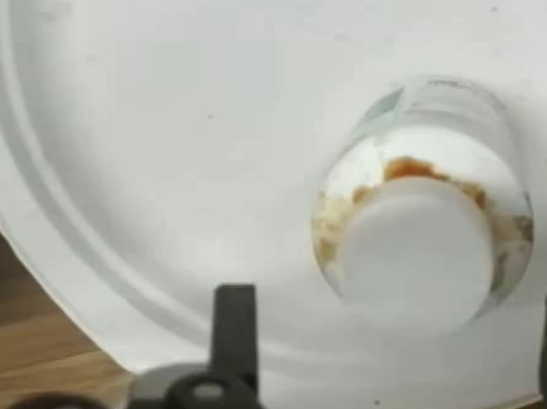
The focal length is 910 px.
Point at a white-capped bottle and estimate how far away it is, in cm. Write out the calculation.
Pixel: (425, 205)
Endpoints: (312, 225), (525, 189)
Apparent size = sqrt((525 - 312)^2 + (225 - 189)^2) = 216 px
True size: about 4.0 cm
Distance = focal length * true size / apparent size = 910 * 4.0 / 216 = 16.9 cm
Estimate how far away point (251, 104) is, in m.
0.250
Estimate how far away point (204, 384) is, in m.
0.125
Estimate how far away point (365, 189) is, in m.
0.170
